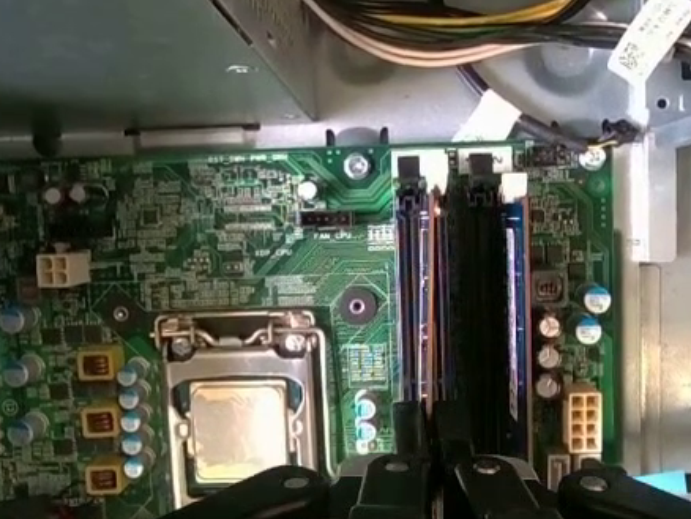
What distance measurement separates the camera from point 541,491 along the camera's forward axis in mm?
112

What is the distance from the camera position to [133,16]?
0.303 ft

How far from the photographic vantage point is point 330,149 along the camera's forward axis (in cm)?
19.3

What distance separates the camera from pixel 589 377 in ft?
0.616

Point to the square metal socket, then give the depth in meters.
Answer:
[240, 426], 0.197 meters

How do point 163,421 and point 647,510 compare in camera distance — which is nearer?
point 647,510

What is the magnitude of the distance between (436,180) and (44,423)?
14.6 cm

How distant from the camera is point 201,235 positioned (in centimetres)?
19.7

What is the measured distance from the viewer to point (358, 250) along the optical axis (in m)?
0.194

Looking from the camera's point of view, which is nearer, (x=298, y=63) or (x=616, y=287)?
(x=298, y=63)

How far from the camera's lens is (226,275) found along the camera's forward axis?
7.78 inches

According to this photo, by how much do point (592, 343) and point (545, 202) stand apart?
4.5cm

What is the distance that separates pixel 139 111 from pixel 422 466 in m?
0.119

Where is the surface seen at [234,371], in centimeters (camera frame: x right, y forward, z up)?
(-3.4, 19.6, -3.5)

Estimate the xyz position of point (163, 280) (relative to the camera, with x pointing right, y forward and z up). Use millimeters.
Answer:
(-57, 199, -6)

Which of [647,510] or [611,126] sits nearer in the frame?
[647,510]

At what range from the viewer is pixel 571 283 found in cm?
18.7

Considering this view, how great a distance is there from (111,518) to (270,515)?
0.431ft
